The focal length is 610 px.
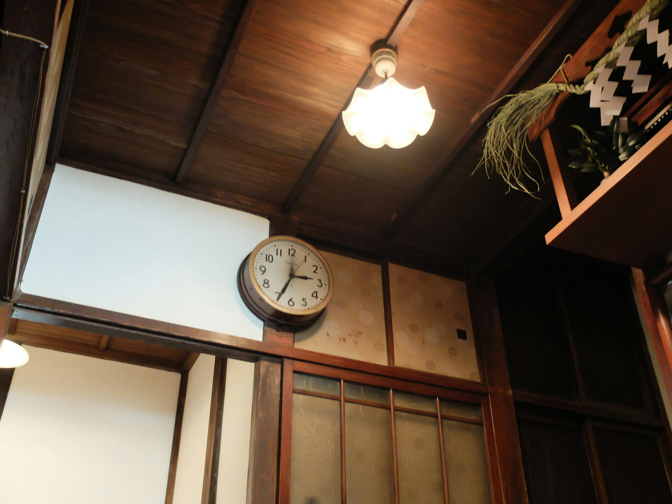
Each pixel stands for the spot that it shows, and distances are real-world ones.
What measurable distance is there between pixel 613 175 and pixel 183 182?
245 centimetres

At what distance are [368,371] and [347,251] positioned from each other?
0.85 metres

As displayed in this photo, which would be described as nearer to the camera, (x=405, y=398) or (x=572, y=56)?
(x=572, y=56)

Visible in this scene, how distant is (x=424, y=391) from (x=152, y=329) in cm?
161

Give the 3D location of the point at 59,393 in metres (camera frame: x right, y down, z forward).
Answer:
(-2.24, 1.15, 4.94)

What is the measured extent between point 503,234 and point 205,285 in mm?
1985

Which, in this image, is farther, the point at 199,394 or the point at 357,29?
the point at 199,394

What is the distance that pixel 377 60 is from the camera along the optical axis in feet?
9.61

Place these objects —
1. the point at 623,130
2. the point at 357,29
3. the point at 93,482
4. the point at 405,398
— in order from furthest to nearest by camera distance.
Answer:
the point at 93,482
the point at 405,398
the point at 357,29
the point at 623,130

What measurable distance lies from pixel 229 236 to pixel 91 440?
94.3 inches

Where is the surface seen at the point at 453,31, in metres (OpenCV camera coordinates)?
(0.57, -1.06, 2.95)

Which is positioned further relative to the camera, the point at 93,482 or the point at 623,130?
the point at 93,482

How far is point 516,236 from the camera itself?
398 cm

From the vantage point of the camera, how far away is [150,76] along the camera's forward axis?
3.11 m

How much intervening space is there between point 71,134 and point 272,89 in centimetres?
117

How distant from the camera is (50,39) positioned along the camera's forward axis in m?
1.62

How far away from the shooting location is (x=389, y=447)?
3.36m

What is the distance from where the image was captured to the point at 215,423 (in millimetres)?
4375

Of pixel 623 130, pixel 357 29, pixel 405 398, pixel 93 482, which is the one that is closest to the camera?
pixel 623 130

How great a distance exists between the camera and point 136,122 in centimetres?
334

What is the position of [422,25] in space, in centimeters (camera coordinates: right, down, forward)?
(41, -108, 291)

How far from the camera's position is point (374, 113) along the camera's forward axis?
2859 millimetres

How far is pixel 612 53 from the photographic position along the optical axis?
2408mm
